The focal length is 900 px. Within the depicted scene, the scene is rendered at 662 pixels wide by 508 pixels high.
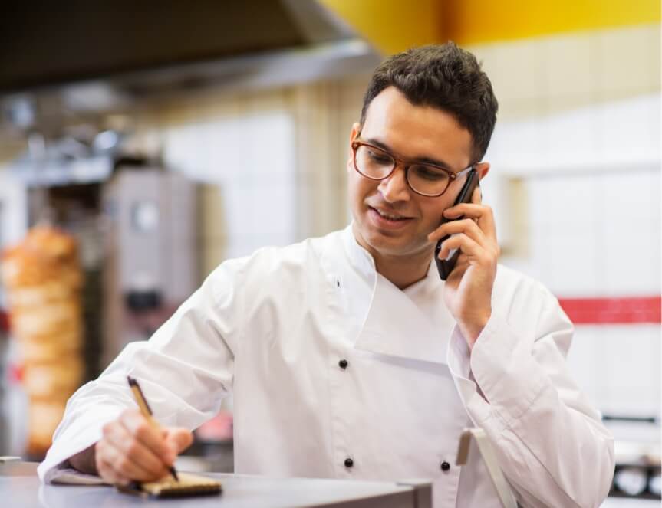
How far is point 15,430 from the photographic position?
452cm

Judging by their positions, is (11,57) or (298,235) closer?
(11,57)

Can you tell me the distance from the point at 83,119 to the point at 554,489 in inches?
150

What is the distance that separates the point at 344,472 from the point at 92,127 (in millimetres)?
3498

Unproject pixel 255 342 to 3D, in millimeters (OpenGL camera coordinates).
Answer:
(-130, -152, -1533)

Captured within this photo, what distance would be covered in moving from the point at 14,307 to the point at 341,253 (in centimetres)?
296

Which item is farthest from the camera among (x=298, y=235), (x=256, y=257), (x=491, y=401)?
(x=298, y=235)

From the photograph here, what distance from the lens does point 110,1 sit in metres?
3.15

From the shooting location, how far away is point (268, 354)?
5.02 feet

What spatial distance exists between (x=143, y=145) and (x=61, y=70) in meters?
1.10

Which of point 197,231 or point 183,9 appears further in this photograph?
point 197,231

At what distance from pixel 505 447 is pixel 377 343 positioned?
269mm

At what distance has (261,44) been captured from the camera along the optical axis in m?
3.01

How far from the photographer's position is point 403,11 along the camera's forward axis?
314 centimetres

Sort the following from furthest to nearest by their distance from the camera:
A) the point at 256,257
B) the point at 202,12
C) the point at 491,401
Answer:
the point at 202,12, the point at 256,257, the point at 491,401

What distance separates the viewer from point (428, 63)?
146cm

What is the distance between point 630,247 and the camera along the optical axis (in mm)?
3391

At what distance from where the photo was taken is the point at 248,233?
4188 mm

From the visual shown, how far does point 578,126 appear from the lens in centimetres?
350

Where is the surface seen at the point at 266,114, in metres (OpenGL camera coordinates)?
(-0.30, 0.64, -4.13)

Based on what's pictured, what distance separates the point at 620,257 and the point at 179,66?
1.78 m

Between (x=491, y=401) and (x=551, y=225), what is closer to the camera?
(x=491, y=401)

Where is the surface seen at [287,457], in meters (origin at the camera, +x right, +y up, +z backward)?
(-0.07, -0.34, -1.49)
